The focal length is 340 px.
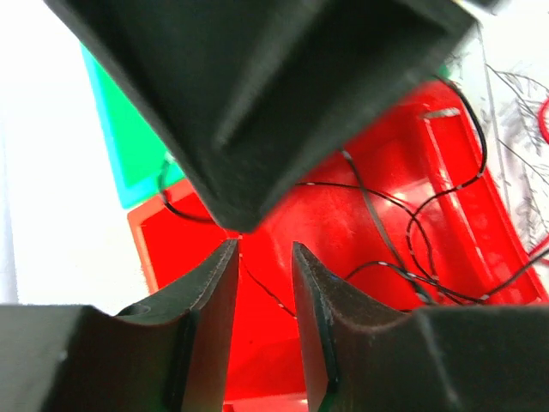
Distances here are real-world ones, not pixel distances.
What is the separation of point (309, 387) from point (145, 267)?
0.125 m

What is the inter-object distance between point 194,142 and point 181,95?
0.012 m

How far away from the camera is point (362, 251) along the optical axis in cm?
20.5

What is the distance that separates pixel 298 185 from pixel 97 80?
0.460 ft

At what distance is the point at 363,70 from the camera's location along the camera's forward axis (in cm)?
6.5

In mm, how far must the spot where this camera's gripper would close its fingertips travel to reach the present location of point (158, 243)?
78

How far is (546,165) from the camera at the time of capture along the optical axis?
0.164 m

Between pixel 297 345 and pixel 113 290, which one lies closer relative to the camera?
pixel 297 345

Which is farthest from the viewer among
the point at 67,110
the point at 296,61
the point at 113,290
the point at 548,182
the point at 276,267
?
the point at 67,110

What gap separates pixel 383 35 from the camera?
0.060 m

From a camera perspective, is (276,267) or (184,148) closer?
(184,148)

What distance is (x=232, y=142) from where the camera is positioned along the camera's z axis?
0.247ft

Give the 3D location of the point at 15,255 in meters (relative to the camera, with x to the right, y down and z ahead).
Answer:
(-0.310, 0.056, 0.407)

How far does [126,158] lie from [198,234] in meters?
0.066

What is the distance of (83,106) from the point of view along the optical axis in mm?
333

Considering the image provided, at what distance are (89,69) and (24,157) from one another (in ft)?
0.830

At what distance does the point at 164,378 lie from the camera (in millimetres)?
57

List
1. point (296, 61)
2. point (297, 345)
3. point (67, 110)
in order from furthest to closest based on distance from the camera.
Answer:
1. point (67, 110)
2. point (297, 345)
3. point (296, 61)

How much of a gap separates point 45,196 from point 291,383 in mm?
347

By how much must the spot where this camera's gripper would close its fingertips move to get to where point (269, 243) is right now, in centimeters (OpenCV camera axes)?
(0.3, 0.6, 8.5)

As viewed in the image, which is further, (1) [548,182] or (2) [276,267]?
(2) [276,267]

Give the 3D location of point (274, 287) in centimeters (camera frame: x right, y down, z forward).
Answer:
(0.5, 5.4, 23.3)

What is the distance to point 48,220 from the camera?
14.57 inches

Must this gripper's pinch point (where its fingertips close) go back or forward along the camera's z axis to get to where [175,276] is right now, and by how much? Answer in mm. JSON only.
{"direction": "forward", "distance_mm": 50}

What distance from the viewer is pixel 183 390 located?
66mm

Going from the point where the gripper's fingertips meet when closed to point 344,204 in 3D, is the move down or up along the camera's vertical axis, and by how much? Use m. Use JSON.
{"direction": "up", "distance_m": 0.021}

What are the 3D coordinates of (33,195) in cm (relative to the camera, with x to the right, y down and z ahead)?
(-27.0, -1.6, 38.3)
